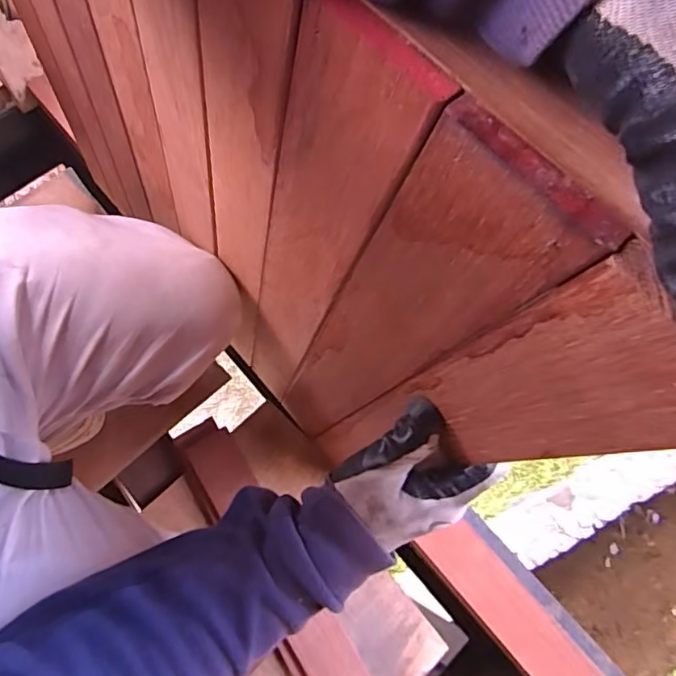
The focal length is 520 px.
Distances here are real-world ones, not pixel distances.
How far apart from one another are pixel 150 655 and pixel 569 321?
1.016 feet

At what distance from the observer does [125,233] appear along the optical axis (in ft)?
1.549

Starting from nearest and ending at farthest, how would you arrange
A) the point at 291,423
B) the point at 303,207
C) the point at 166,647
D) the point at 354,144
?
the point at 354,144, the point at 303,207, the point at 166,647, the point at 291,423

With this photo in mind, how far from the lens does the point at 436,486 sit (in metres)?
0.368

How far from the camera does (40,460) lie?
1.387 feet

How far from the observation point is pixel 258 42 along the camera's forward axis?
0.216 meters

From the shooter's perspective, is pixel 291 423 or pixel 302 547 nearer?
pixel 302 547

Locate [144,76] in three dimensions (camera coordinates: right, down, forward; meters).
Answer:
(-0.140, -0.189, 0.347)

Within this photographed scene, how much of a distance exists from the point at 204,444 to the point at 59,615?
0.363m

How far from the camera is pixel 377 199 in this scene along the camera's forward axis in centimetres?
23.3

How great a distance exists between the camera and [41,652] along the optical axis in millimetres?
315

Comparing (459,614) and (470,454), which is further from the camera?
(459,614)

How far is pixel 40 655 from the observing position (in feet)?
1.031

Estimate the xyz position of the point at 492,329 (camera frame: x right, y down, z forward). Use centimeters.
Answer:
(6.2, -0.5, 23.5)

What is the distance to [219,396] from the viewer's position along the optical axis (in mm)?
1068

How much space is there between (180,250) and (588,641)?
0.752 metres

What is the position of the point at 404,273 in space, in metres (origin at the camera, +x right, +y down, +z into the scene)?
(0.029, -0.032, 0.259)

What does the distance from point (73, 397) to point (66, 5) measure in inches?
12.57

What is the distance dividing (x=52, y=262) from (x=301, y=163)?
27.2cm

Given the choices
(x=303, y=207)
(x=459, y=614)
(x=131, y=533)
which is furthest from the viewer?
(x=459, y=614)

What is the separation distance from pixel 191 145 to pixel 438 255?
0.738ft

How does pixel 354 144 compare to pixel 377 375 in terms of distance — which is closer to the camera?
pixel 354 144

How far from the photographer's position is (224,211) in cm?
39.5
